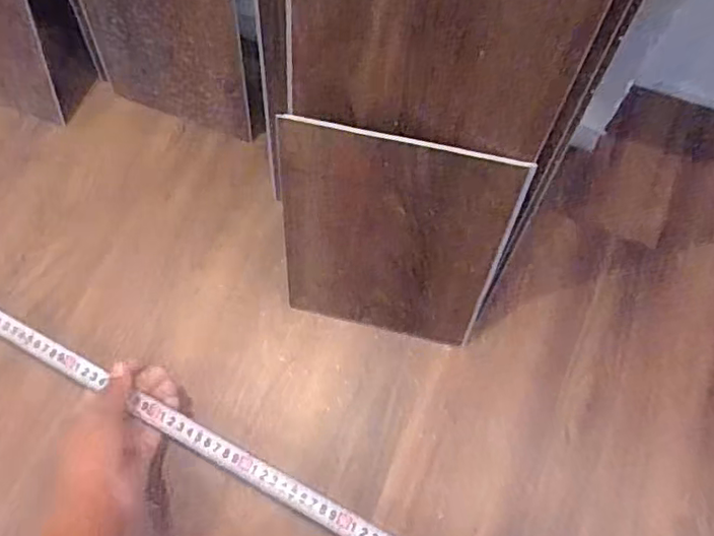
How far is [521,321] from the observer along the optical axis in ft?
2.128

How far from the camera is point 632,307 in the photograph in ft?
2.125

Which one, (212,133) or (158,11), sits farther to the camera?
(212,133)

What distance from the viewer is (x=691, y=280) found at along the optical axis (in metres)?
0.666

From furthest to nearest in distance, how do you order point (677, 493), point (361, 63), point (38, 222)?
point (38, 222) > point (677, 493) > point (361, 63)

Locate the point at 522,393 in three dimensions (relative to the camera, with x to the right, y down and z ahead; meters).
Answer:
(0.168, 0.127, 0.623)

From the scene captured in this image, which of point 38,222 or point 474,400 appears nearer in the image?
point 474,400

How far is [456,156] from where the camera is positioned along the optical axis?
44.2cm

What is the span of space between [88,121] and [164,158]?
0.107m

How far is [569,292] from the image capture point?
0.655 meters

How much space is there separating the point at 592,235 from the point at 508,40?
14.54 inches

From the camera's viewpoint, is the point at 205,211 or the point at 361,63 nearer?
the point at 361,63

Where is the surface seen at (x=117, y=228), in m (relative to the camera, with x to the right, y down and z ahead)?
(-0.268, -0.044, 0.689)

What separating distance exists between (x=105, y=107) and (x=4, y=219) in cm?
17.4

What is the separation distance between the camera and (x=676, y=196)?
0.690 m

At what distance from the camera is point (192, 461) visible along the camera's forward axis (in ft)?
1.967

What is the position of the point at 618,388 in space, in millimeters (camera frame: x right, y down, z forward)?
(264, 122, 624)

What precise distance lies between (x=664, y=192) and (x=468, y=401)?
1.072 feet

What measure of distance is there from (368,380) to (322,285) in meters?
0.111

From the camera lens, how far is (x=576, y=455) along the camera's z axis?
600 millimetres

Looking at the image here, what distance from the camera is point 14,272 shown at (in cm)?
66.5

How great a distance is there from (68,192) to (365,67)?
0.442 m

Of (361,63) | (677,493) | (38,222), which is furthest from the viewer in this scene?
(38,222)
